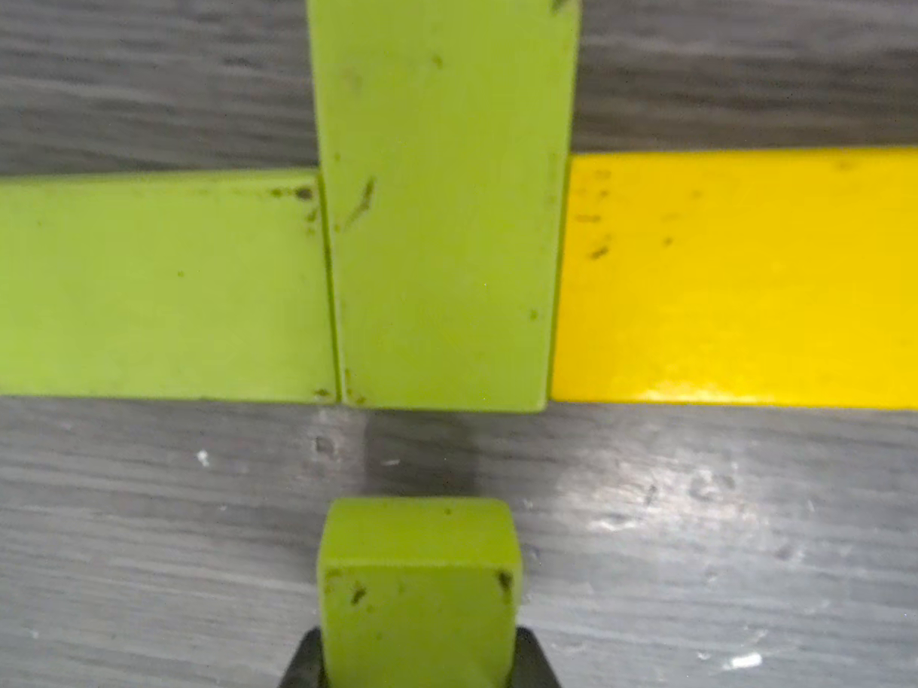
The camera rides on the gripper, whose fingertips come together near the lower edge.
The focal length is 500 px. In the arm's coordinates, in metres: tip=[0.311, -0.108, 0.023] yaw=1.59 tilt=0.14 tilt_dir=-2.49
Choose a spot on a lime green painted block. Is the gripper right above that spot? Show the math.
Lime green painted block: pixel (442, 25)
Spot straight below the gripper: (409, 662)
Error right in the picture ≈ 0.005 m
Error up in the picture ≈ 0.094 m
Picture right, in the arm's axes = (cos(yaw), sin(yaw)) = (cos(1.59), sin(1.59)) = (-0.019, 1.000)
Picture up, in the arm's axes = (-sin(yaw), cos(yaw)) = (-1.000, -0.019)
Move = error right * picture right + error up * picture up = 0.005 * (-0.019, 1.000) + 0.094 * (-1.000, -0.019) = (-0.094, 0.003) m
Goal = tip + move = (0.311, -0.108) + (-0.094, 0.003) = (0.217, -0.105) m
Length of the move = sqrt((-0.094)^2 + 0.003^2) = 0.094 m
Lined up (within 0.02 m)? 0.094 >= 0.02, so no
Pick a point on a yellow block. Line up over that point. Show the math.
Yellow block: pixel (779, 276)
Spot straight below the gripper: (409, 662)
Error right in the picture ≈ 0.046 m
Error up in the picture ≈ 0.069 m
Picture right, in the arm's axes = (cos(yaw), sin(yaw)) = (cos(1.59), sin(1.59)) = (-0.019, 1.000)
Picture up, in the arm's axes = (-sin(yaw), cos(yaw)) = (-1.000, -0.019)
Move = error right * picture right + error up * picture up = 0.046 * (-0.019, 1.000) + 0.069 * (-1.000, -0.019) = (-0.070, 0.045) m
Goal = tip + move = (0.311, -0.108) + (-0.070, 0.045) = (0.241, -0.063) m
Length of the move = sqrt((-0.070)^2 + 0.045^2) = 0.083 m
Lined up already (within 0.02 m)? 0.083 >= 0.02, so no
